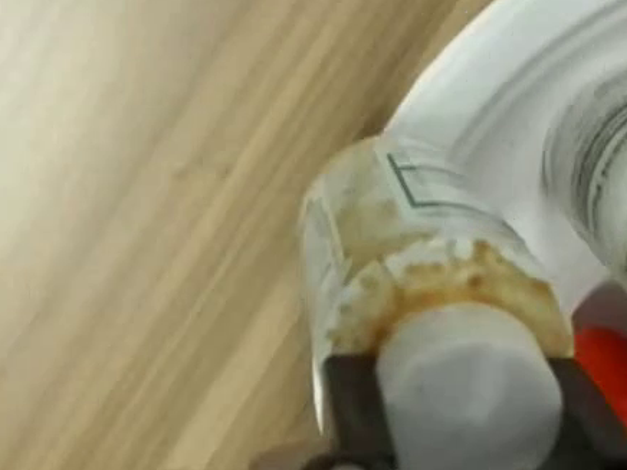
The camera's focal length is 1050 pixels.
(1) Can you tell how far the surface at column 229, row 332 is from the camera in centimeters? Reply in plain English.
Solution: About 27.8 cm from the camera.
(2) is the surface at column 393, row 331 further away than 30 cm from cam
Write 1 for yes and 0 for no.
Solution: 0
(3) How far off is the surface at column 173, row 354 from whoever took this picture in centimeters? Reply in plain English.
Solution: 27.9 cm, roughly.
